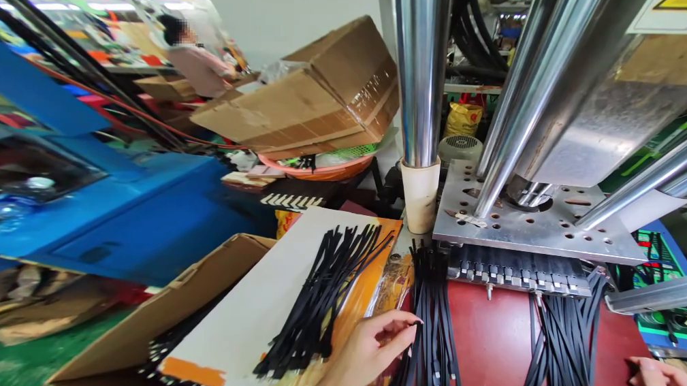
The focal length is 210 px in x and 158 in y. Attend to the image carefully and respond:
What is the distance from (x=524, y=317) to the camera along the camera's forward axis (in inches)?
10.24

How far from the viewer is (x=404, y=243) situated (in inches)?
17.60

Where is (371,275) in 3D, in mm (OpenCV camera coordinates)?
(51, 207, 400)

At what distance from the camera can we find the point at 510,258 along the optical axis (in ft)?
0.854

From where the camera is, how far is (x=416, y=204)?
367 mm

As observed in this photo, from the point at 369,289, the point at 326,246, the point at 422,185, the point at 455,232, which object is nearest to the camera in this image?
the point at 455,232

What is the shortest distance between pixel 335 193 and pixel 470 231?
0.478 m

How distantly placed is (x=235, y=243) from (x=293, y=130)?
0.513 metres

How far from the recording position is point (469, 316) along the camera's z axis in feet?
0.970

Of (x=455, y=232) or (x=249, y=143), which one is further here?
(x=249, y=143)

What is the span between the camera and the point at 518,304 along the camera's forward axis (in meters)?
0.279

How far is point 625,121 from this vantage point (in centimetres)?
10.7

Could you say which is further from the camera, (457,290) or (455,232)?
(457,290)

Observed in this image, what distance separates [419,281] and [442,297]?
2.13 inches

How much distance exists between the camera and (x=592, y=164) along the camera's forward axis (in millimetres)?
142

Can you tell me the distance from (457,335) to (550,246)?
0.242 metres

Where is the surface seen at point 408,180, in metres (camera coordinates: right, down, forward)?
(0.099, -0.026, 0.323)

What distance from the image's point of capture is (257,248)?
80.8 cm

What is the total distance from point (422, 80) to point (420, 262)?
392 mm

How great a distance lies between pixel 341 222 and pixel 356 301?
0.229 metres

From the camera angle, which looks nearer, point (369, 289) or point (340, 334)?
point (340, 334)

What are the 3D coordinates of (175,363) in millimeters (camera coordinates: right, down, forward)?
(-226, 327, 392)

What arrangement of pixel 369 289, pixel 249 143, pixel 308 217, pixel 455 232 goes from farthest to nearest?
pixel 249 143
pixel 308 217
pixel 369 289
pixel 455 232
